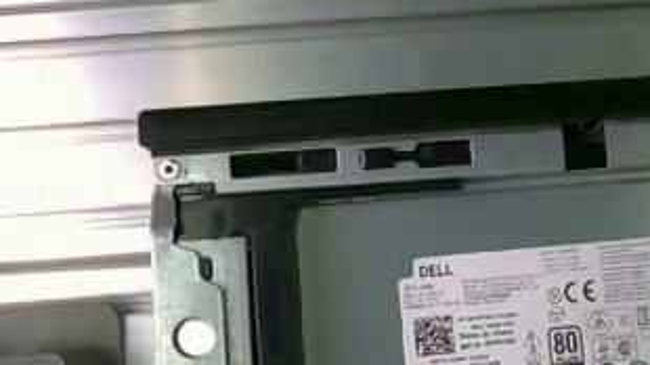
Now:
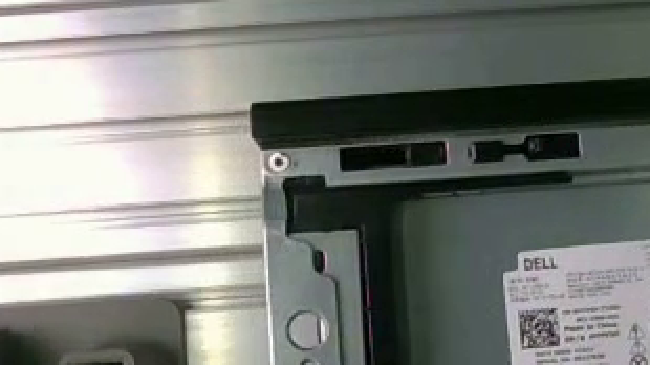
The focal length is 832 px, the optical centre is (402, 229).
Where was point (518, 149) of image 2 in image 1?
[410, 156]
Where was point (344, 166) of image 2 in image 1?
[235, 173]
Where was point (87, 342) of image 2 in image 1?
[24, 347]
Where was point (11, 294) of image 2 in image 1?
out of view
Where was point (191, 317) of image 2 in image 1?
[132, 321]
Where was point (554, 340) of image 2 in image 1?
[450, 348]
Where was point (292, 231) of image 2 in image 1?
[180, 239]
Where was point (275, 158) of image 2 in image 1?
[165, 165]
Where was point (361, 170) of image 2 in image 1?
[252, 177]
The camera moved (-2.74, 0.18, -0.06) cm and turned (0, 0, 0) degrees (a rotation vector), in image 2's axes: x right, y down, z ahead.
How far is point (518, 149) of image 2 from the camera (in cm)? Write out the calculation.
In image 1: (410, 156)
Lens distortion: small
Corrected for the turn = (410, 156) rotated by (0, 0, 0) degrees = (410, 156)
Parallax in x = 410 - 518 = -108 px
Pixels from centre = 410 - 402 = 8 px
Depth = (focal length * move right - pixels from centre * move ahead) / parallax = (832 * (-2.74) - 8 * (-0.06)) / (-108) = (-2279.68 - (-0.48)) / (-108) = -2279.2 / (-108) = 21.1 cm
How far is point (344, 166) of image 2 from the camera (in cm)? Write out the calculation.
In image 1: (235, 173)
Lens distortion: small
Corrected for the turn = (235, 173) rotated by (0, 0, 0) degrees = (235, 173)
Parallax in x = 235 - 344 = -109 px
Pixels from centre = 235 - 402 = -167 px
Depth = (focal length * move right - pixels from centre * move ahead) / parallax = (832 * (-2.74) - (-167) * (-0.06)) / (-109) = (-2279.68 - 10.02) / (-109) = -2289.7 / (-109) = 21.0 cm
